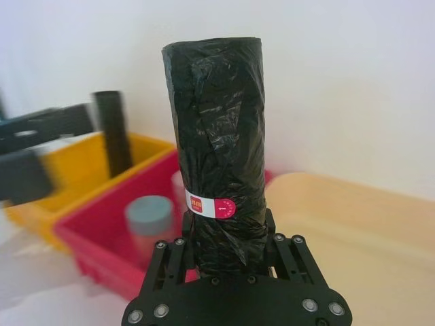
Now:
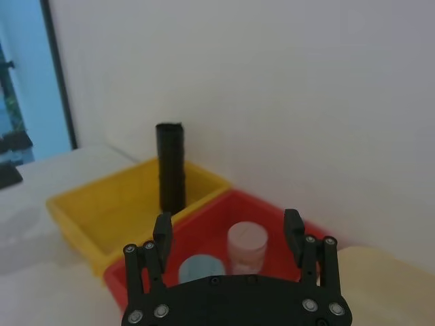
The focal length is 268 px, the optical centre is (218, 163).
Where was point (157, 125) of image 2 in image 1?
[94, 93]
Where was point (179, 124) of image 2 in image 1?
[117, 91]
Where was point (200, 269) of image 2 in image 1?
[147, 205]
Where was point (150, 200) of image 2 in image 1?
[99, 174]
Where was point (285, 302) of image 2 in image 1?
on the gripper
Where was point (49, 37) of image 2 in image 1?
out of view
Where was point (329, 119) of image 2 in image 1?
hidden
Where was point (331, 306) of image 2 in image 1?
on the gripper
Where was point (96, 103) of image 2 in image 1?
[29, 92]
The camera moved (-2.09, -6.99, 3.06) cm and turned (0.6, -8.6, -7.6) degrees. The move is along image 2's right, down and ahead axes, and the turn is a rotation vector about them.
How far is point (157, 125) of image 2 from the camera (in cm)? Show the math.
Same point in image 1: (94, 93)
Lens distortion: small
Corrected for the turn = (94, 93) rotated by (-0.6, 8.6, 7.6) degrees = (150, 87)
Shift in y = 87 - 125 = -38 px
Pixels from centre = 87 - 163 = -76 px
Depth = (focal length * move down - pixels from centre * move ahead) / shift = (268 * (-6.99) - (-76) * 3.06) / (-38) = (-1873.32 - (-232.56)) / (-38) = -1640.76 / (-38) = 43.2 cm
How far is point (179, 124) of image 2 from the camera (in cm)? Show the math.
Same point in image 1: (117, 91)
Lens distortion: small
Corrected for the turn = (117, 91) rotated by (-0.6, 8.6, 7.6) degrees = (170, 87)
Shift in y = 87 - 124 = -37 px
Pixels from centre = 87 - 163 = -76 px
Depth = (focal length * move down - pixels from centre * move ahead) / shift = (268 * (-6.99) - (-76) * 3.06) / (-37) = (-1873.32 - (-232.56)) / (-37) = -1640.76 / (-37) = 44.3 cm
